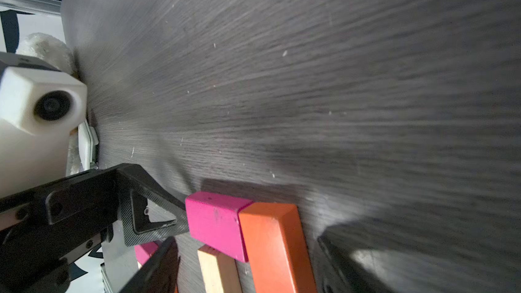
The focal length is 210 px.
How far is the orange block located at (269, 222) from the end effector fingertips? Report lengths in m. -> 0.013
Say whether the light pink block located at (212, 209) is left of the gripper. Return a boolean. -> true
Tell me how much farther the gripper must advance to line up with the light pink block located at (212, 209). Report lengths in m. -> 0.030
